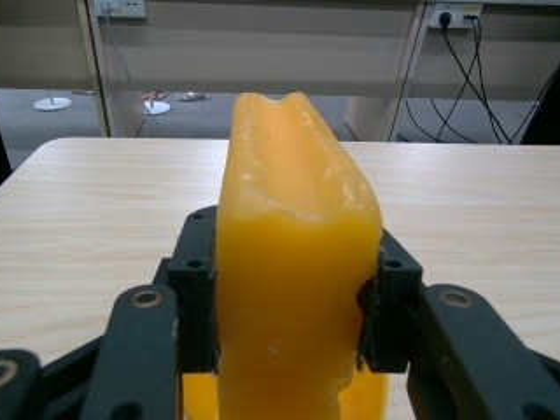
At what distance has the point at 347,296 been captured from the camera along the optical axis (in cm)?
7.3

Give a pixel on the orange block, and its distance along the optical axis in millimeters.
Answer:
[296,263], 66 millimeters

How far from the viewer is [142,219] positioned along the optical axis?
268mm

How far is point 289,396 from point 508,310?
197 millimetres

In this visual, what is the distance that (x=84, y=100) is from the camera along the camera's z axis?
1.892 metres

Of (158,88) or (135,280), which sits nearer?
(135,280)

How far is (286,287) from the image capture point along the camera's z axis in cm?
6.9

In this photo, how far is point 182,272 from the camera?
2.84 inches

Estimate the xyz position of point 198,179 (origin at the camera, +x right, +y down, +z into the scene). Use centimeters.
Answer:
(-7.0, -2.6, 32.3)

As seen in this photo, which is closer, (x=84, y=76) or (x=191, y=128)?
(x=84, y=76)

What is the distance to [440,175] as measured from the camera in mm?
365

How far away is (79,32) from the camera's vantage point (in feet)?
3.883

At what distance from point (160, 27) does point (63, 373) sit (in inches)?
54.32

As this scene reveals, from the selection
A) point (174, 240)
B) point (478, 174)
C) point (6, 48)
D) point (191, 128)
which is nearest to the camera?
point (174, 240)

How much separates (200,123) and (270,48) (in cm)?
63.8

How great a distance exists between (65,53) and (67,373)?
4.763 ft

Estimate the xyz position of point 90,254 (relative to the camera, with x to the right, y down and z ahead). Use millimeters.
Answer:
(-120, 28, 231)

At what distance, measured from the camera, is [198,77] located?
1349 mm
